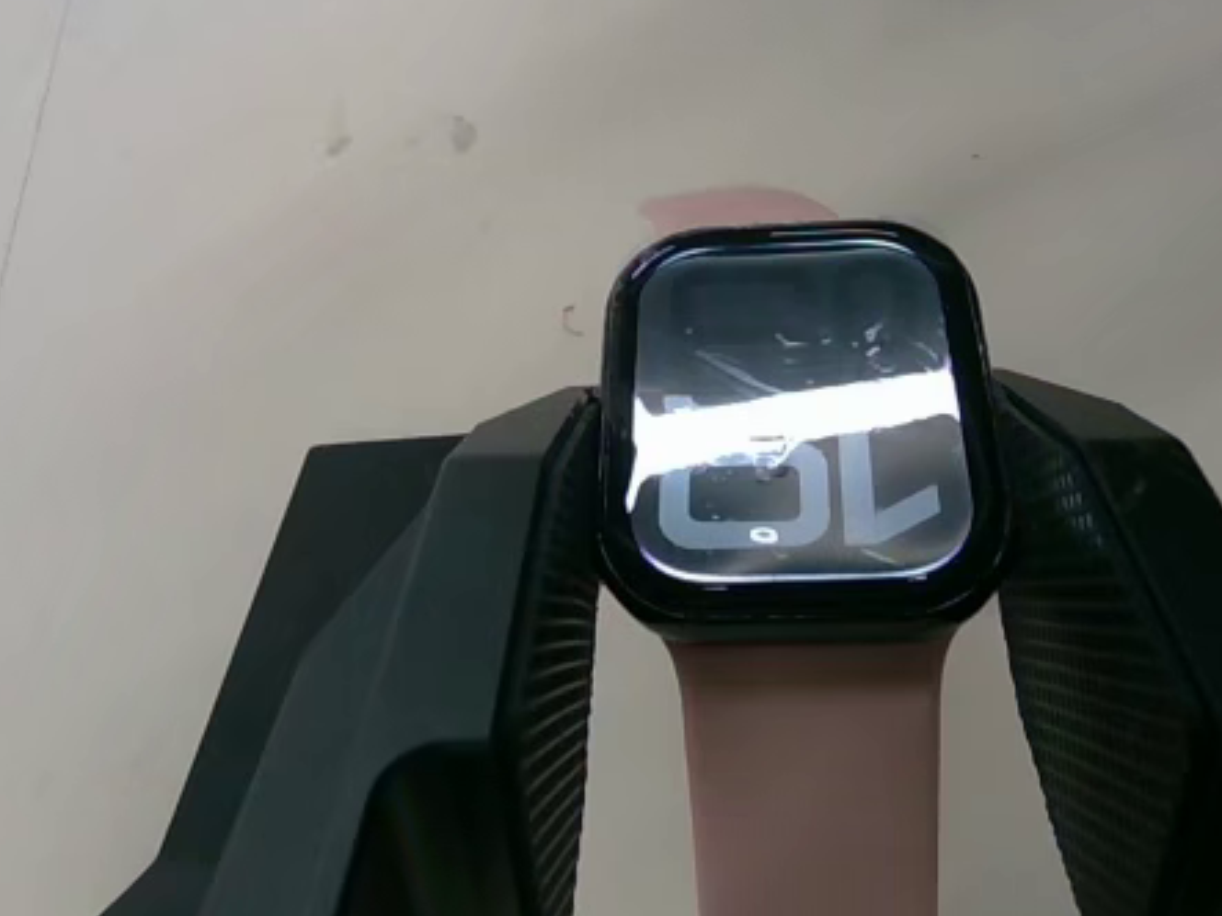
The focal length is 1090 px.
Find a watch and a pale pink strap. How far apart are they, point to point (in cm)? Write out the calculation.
Watch: pixel (801, 473), depth ≈ 8.9 cm
Pale pink strap: pixel (812, 738), depth ≈ 8.7 cm
Gap in the image plane ≈ 2.1 cm
Depth gap = 8.9 - 8.7 = 0.2 cm
Total distance = √(gap in the image plane² + depth gap²) = √(2.1² + 0.2²) = 2.1 cm
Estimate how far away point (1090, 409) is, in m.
0.088
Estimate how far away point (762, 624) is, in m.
0.084
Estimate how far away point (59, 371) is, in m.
0.399
